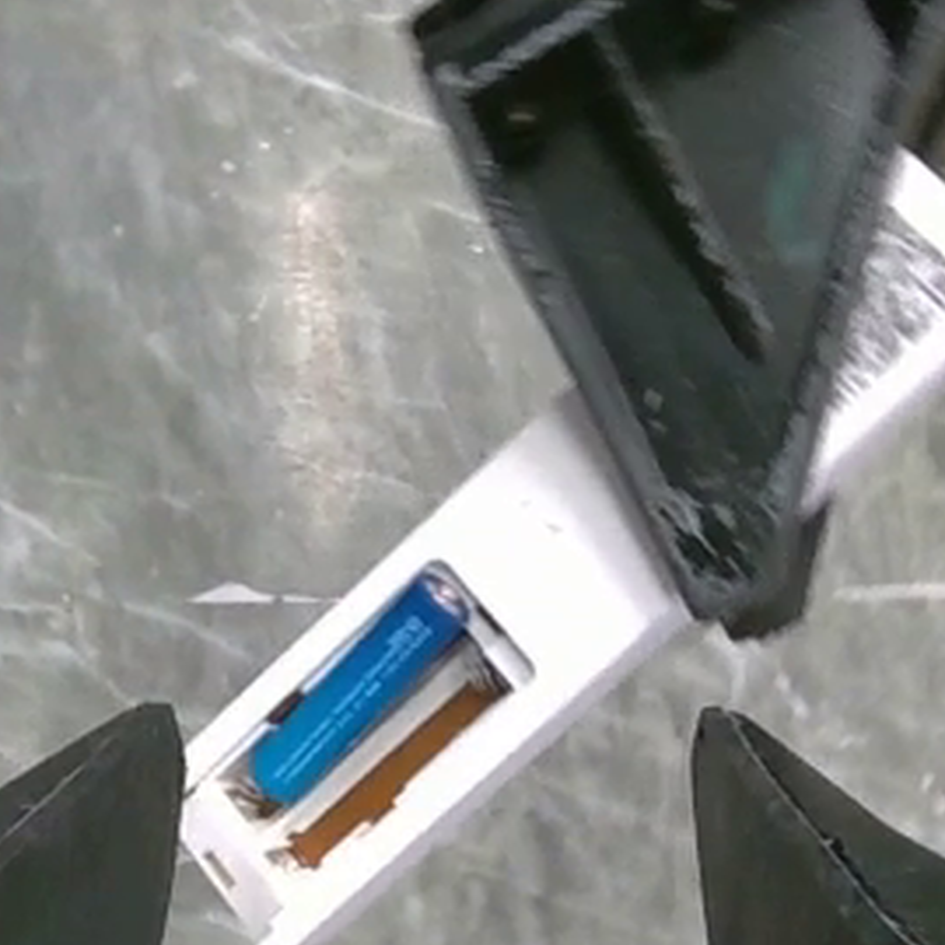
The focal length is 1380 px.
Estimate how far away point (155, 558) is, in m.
0.435
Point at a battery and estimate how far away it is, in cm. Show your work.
Location: (425, 621)
Endpoints: (260, 792), (457, 589)
Span in the image = sqrt((457 - 260)^2 + (792 - 589)^2) = 283 px
Physical span: about 4.3 cm
Depth = focal length * physical span / span in the image = 1380 * 4.3 / 283 = 21.0 cm
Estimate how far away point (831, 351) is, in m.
0.182
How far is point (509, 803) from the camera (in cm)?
45.0
